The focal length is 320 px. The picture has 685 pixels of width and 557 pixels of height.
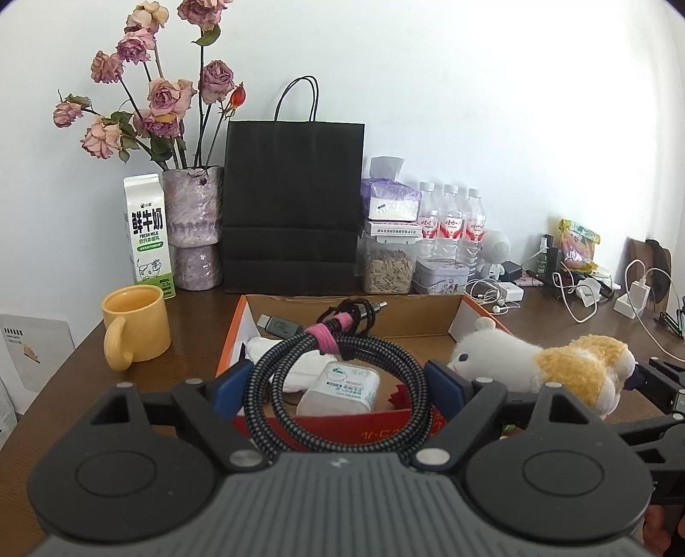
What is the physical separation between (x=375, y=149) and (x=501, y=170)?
1.101ft

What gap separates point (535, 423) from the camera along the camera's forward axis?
0.066 metres

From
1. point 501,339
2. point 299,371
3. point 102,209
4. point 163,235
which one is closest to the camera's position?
point 501,339

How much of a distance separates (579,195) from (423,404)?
99.2 centimetres

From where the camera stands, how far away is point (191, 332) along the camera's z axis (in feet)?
1.470

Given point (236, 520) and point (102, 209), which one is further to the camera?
point (102, 209)

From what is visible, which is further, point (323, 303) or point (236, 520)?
point (323, 303)

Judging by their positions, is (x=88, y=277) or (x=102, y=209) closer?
(x=102, y=209)

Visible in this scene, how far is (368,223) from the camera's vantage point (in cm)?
56.3

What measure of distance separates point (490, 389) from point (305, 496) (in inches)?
2.67

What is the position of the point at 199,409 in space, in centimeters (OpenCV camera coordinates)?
(-3.9, 3.4, 7.7)

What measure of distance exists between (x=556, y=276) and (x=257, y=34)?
37.65 inches

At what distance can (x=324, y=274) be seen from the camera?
61.1cm

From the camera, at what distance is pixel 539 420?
67mm

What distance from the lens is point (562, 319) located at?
55.6cm

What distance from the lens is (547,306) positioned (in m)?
0.622

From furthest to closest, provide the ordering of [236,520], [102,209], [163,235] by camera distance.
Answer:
[102,209] → [163,235] → [236,520]

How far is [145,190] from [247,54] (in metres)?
0.364

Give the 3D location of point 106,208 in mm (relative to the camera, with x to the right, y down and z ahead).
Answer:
(-561, -187, 601)

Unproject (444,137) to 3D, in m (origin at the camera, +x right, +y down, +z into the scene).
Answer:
(0.240, -0.342, 0.654)

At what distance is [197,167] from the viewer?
0.509 m

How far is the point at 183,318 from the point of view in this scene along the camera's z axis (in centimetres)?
49.0
